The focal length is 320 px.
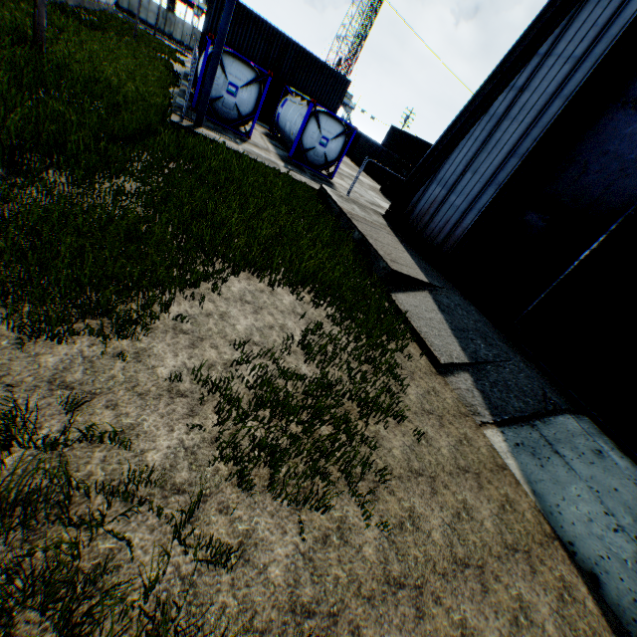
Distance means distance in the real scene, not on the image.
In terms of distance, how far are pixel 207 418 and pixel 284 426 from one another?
84cm

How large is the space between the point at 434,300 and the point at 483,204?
4.28 m

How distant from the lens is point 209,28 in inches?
935

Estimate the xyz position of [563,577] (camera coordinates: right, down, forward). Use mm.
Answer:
(3099, 3275, 4023)

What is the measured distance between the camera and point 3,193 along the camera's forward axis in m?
4.40

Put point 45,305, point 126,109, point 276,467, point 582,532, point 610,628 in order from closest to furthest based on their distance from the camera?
point 276,467 < point 45,305 < point 610,628 < point 582,532 < point 126,109

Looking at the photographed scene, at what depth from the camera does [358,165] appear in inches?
1459

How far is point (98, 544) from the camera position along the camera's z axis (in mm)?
2227

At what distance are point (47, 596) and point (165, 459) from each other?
107 centimetres

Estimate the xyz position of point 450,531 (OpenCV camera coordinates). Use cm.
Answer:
(155, 250, 373)

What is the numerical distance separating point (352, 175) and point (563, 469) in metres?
25.6

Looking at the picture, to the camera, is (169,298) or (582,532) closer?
(169,298)

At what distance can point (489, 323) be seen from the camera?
9.01 metres

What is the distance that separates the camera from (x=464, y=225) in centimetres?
1106

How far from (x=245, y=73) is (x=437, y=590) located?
1881 cm

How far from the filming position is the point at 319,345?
4.97m

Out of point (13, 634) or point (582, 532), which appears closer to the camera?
point (13, 634)

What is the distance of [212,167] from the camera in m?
9.09

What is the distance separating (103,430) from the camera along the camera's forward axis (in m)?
2.80

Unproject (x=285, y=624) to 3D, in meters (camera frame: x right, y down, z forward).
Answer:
(-0.25, 2.28, 2.38)

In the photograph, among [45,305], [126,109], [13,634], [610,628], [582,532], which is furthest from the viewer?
[126,109]

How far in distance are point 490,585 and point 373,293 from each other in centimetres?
568

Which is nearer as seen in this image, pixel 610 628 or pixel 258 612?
pixel 258 612
